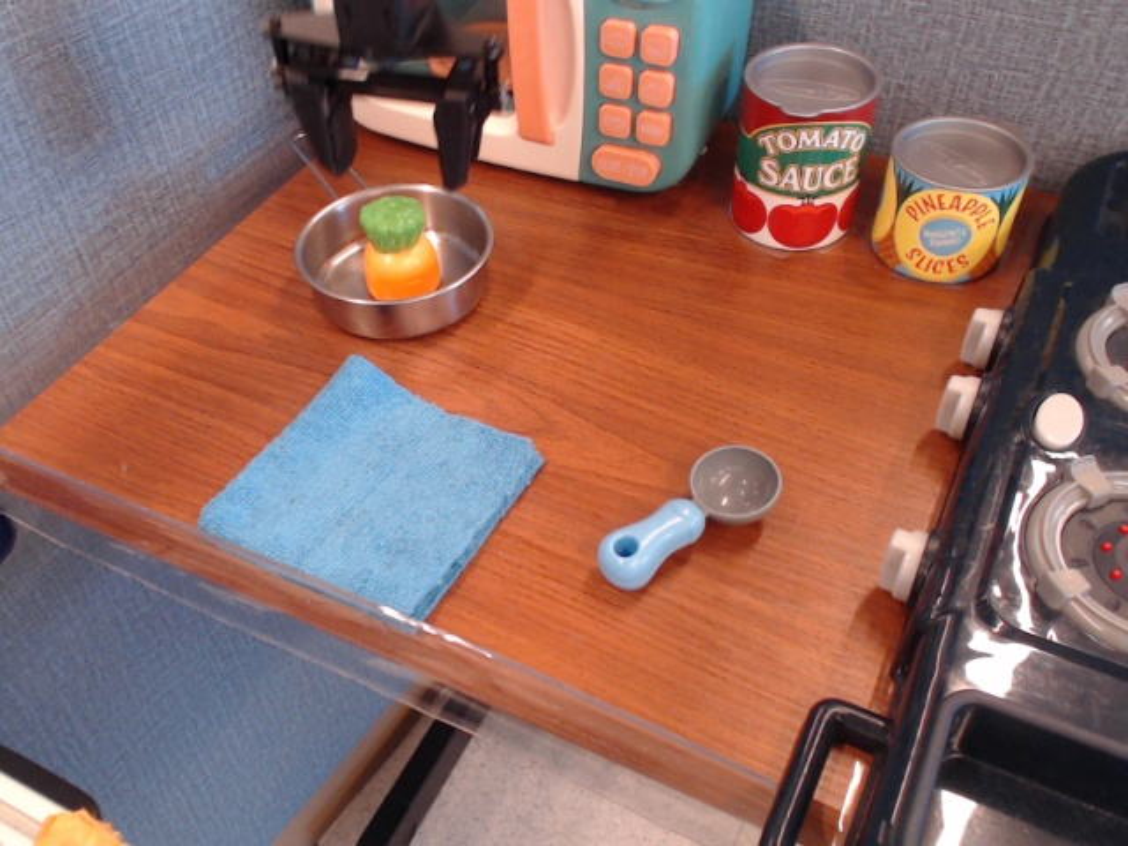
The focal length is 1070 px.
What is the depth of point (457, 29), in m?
0.440
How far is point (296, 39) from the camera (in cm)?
43.9
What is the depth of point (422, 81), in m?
0.447
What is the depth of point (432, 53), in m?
0.429
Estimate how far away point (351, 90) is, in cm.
45.6
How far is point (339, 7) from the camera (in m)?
0.420
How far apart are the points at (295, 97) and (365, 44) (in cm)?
4.3
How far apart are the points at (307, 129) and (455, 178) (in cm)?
6.7
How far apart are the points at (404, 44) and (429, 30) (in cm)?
1.7
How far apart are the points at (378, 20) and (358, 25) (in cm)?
0.9
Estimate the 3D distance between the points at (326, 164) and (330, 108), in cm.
2.6
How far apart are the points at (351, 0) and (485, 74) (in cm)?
5.9
